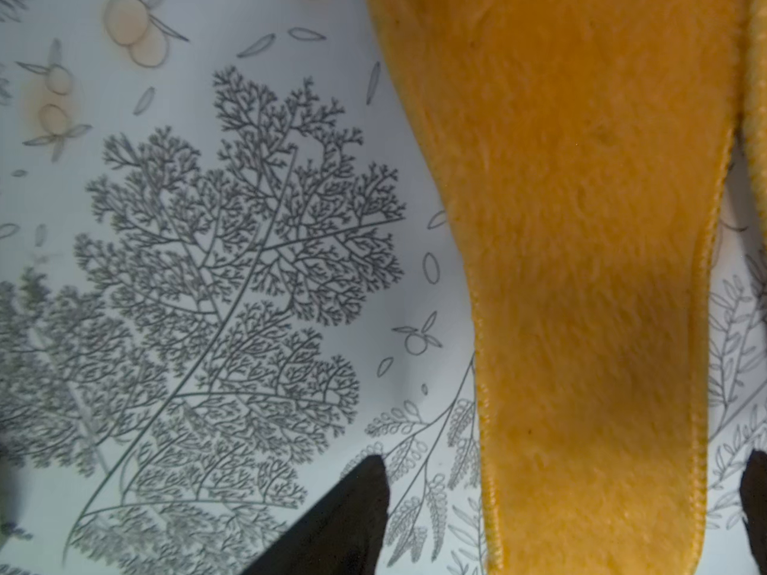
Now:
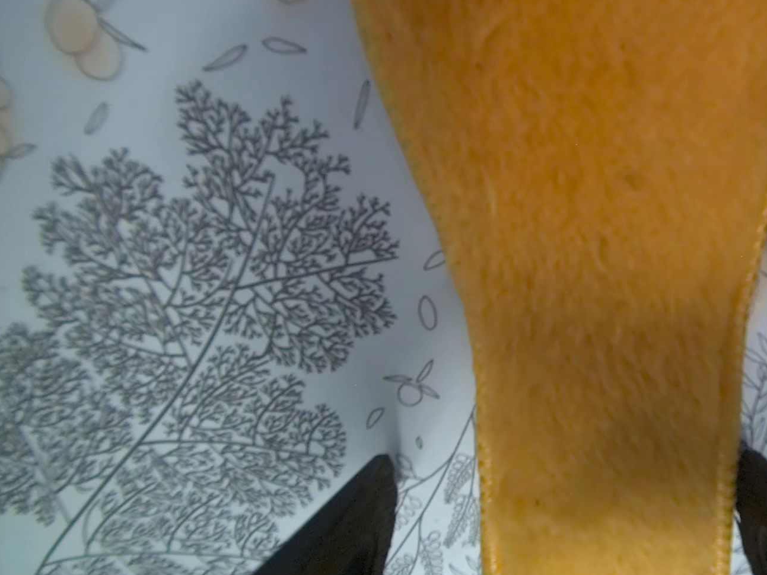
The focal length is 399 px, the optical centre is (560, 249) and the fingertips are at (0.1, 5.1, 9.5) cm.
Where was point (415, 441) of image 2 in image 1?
[421, 388]
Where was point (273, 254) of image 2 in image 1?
[295, 217]
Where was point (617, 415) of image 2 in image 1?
[598, 349]
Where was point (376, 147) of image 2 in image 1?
[386, 120]
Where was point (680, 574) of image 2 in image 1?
[661, 502]
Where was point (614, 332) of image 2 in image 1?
[593, 272]
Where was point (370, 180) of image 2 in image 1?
[380, 150]
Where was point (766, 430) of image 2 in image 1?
[735, 370]
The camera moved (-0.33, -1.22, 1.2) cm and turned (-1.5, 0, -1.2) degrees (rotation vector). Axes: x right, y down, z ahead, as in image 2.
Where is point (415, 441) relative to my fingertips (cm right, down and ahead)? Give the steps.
Match in image 1: (421, 388)
Lens distortion: small
Corrected for the turn = (421, 388) rotated by (1.5, 0, 1.2) degrees = (419, 373)
Disparity in y = 373 - 441 = -68 px
Pixels from centre = 373 - 249 = 124 px
Depth = (focal length · move down - pixels from centre · move ahead) / disparity = (399 · (-1.22) - 124 · 1.2) / (-68) = (-486.78 - 148.8) / (-68) = -635.58 / (-68) = 9.3 cm
Right of the camera ≈ -3.4 cm
Down from the camera ≈ 4.2 cm
Offset = (right, down, depth) - fingertips = (-3.4, 4.2, 9.3) - (0.1, 5.1, 9.5) = (-3.5, -0.9, -0.2) cm
Would closing now pinch that exact spot? maybe
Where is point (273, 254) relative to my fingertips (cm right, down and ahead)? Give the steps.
Match in image 1: (295, 217)
Lens distortion: small
Corrected for the turn = (295, 217) rotated by (1.5, 0, 1.2) degrees = (295, 201)
Disparity in y = 201 - 254 = -53 px
Pixels from centre = 201 - 249 = -48 px
Depth = (focal length · move down - pixels from centre · move ahead) / disparity = (399 · (-1.22) - (-48) · 1.2) / (-53) = (-486.78 - (-57.6)) / (-53) = -429.18 / (-53) = 8.1 cm
Right of the camera = (x - centre x) · depth / focal length = (273 - 560) · 8.1 / 399 = -5.8 cm
Down from the camera = (y - centre y) · depth / focal length = (254 - 249) · 8.1 / 399 = 0.1 cm
Offset = (right, down, depth) - fingertips = (-5.8, 0.1, 8.1) - (0.1, 5.1, 9.5) = (-5.9, -5.0, -1.4) cm
Would closing now pinch that exact spot? no
